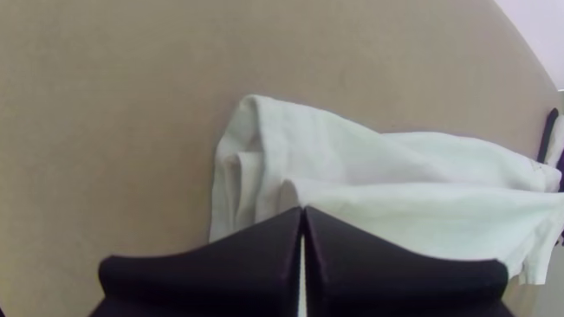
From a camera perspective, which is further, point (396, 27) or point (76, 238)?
point (396, 27)

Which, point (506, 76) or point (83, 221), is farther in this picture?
point (506, 76)

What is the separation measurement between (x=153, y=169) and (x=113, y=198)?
0.093ft

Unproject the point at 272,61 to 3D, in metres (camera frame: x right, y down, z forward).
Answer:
(-0.006, -0.060, 0.177)

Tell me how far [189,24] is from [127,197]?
10.1 centimetres

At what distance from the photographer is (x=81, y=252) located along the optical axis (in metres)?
0.13

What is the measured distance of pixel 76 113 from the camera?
12.8 cm

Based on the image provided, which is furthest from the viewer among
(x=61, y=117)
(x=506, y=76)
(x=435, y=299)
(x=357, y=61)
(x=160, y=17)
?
(x=506, y=76)

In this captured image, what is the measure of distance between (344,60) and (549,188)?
45.8cm

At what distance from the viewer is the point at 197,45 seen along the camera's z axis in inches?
6.14

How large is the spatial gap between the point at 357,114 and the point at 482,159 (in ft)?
0.50

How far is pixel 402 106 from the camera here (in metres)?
0.23

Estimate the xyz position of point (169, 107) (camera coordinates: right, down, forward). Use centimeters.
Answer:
(-6.1, -2.6, 15.1)

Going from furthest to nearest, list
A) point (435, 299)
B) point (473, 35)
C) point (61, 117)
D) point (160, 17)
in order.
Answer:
point (473, 35)
point (160, 17)
point (61, 117)
point (435, 299)

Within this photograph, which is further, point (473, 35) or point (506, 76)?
point (506, 76)

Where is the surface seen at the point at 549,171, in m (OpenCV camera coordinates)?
(0.456, 0.034, 0.359)

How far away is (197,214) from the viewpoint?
161 mm

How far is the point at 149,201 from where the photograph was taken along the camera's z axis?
149 mm

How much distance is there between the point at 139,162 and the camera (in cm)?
14.6

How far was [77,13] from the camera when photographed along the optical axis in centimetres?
12.2

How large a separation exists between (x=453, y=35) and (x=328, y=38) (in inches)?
7.11

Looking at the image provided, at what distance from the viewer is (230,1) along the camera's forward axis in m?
0.16

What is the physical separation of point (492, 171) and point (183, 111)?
0.29 m
